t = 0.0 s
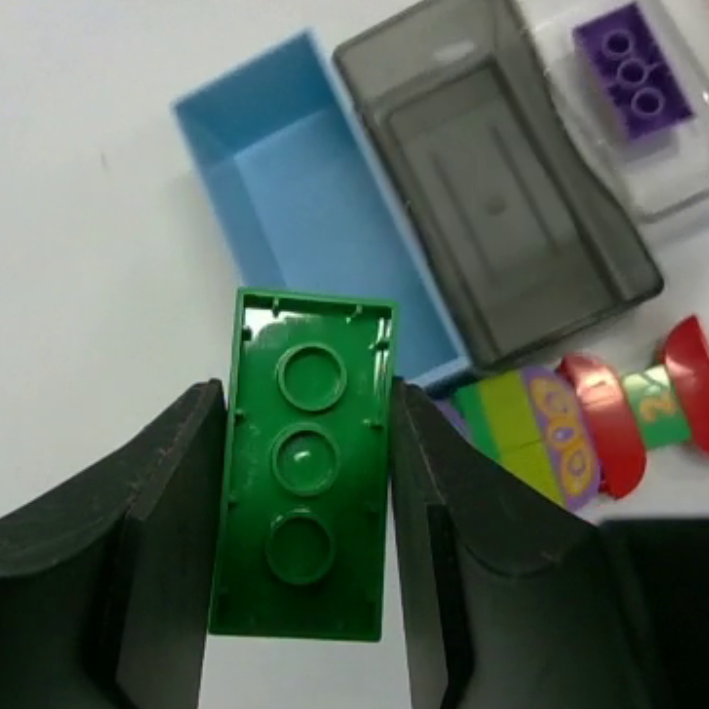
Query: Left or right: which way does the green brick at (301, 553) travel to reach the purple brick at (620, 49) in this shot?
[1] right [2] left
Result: [1]
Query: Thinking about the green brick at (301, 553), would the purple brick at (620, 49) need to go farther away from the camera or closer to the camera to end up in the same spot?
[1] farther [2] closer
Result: [2]
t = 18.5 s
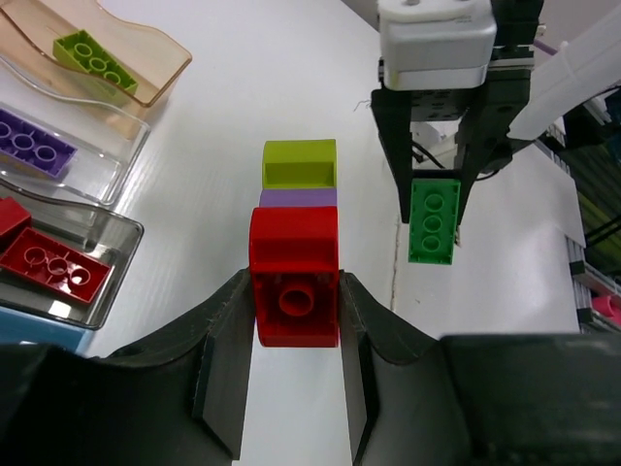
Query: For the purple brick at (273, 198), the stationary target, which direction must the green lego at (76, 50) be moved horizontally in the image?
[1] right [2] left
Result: [1]
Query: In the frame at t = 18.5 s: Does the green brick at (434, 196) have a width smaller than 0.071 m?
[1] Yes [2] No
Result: [1]
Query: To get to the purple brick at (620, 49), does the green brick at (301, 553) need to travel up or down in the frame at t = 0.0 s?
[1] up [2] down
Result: [1]
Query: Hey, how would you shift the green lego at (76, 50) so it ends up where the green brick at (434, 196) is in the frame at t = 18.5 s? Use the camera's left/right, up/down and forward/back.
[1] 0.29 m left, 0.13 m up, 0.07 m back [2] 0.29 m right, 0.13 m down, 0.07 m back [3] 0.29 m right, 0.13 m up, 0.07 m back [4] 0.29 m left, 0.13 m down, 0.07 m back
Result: [2]
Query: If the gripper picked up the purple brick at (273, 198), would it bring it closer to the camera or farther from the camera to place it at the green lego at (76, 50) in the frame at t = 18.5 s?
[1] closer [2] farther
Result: [2]
